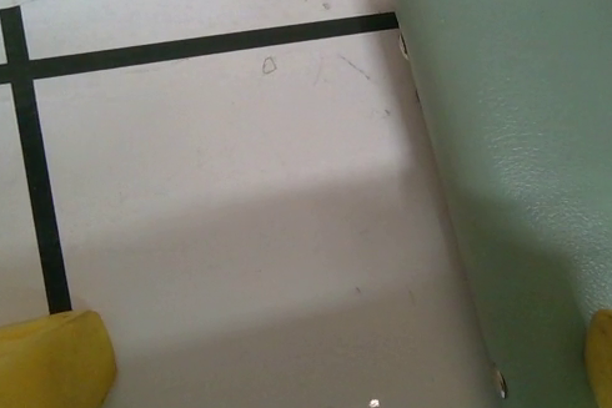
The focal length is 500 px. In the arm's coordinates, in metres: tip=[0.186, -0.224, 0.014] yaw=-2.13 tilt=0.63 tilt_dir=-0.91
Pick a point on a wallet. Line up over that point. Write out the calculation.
Wallet: pixel (576, 77)
Spot straight below the gripper: (332, 322)
Gap right in the picture ≈ 0.045 m
Gap up in the picture ≈ 0.049 m
Picture right, in the arm's axes = (cos(yaw), sin(yaw)) = (cos(-2.13), sin(-2.13)) = (-0.531, -0.848)
Picture up, in the arm's axes = (-sin(yaw), cos(yaw)) = (0.848, -0.531)
Move = gap right × picture right + gap up × picture up = 0.045 × (-0.531, -0.848) + 0.049 × (0.848, -0.531) = (0.018, -0.064) m
New position = tip + move = (0.186, -0.224) + (0.018, -0.064) = (0.204, -0.288) m
Distance to move = √(0.018² + (-0.064)²) = 0.066 m
Lined up already (within 0.02 m)? 0.066 ≥ 0.02, so no
